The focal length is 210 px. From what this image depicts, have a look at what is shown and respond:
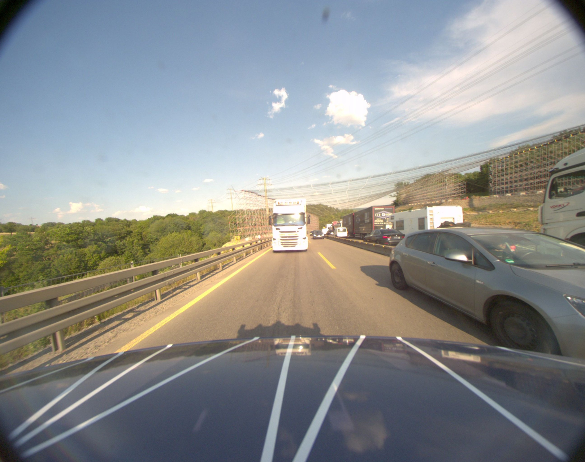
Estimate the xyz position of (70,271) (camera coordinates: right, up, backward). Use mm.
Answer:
(-75510, -12808, -69440)

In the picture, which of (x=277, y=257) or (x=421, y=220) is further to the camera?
(x=421, y=220)

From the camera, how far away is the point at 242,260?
38.7 feet

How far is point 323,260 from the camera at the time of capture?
1072cm

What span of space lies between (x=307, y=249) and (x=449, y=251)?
43.3 ft

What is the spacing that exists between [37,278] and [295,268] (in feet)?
314

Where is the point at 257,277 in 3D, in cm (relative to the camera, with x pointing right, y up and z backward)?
(-133, -161, -747)

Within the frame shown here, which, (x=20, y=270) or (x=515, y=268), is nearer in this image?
(x=515, y=268)

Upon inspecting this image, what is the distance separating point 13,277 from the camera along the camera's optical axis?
60.4 metres

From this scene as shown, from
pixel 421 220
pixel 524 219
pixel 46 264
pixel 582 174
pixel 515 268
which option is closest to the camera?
pixel 515 268

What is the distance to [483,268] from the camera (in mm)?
3248

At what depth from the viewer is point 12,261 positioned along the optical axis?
6324 centimetres

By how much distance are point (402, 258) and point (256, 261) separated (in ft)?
27.5

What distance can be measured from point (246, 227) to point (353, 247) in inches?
2285

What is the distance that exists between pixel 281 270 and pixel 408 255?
213 inches

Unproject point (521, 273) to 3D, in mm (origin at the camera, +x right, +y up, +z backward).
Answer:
(3406, -595, -3067)

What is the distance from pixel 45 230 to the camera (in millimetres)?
76119

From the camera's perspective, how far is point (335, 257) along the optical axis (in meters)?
11.6

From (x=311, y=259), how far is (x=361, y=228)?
60.5ft

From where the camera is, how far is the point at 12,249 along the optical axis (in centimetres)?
6338

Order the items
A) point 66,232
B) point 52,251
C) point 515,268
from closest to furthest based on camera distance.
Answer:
point 515,268 < point 52,251 < point 66,232

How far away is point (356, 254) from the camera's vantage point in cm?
1305

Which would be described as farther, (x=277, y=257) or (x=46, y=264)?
(x=46, y=264)
